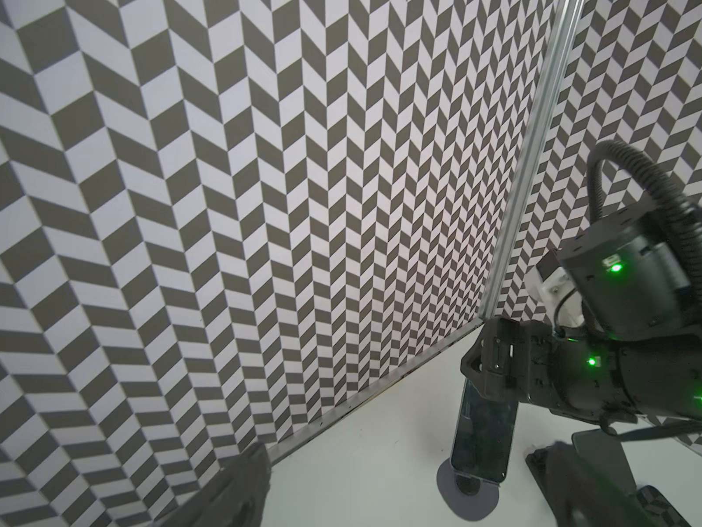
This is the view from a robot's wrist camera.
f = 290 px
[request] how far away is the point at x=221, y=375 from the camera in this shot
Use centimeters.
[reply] around 36.7 centimeters
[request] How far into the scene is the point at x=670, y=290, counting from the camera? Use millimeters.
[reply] around 127 millimeters
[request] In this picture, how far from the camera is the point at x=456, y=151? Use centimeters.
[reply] around 47.1 centimeters
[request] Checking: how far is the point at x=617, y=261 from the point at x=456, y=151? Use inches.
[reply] around 14.6 inches
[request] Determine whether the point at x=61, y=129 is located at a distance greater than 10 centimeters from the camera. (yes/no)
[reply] yes
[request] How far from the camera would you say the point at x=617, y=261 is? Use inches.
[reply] around 5.5 inches
